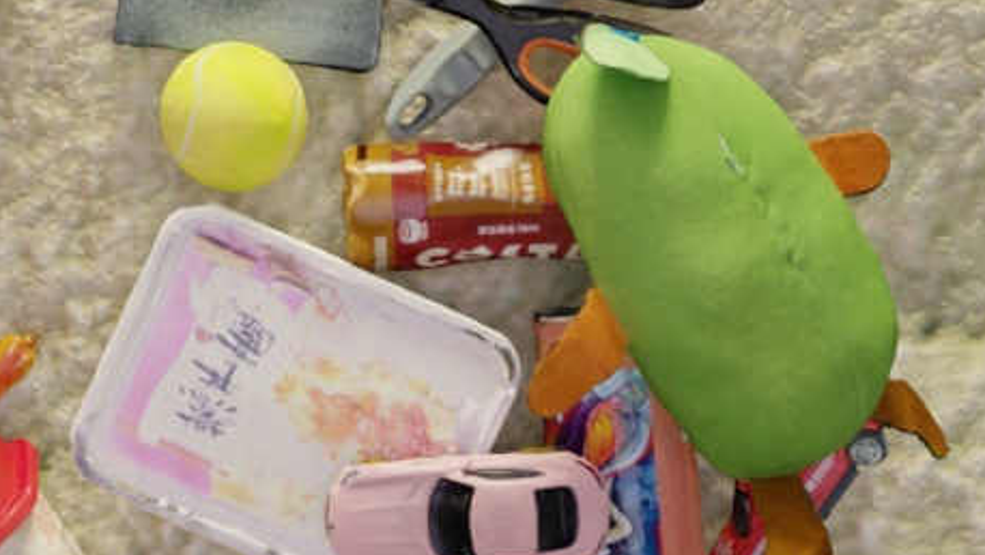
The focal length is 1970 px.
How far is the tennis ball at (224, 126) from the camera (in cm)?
87.2
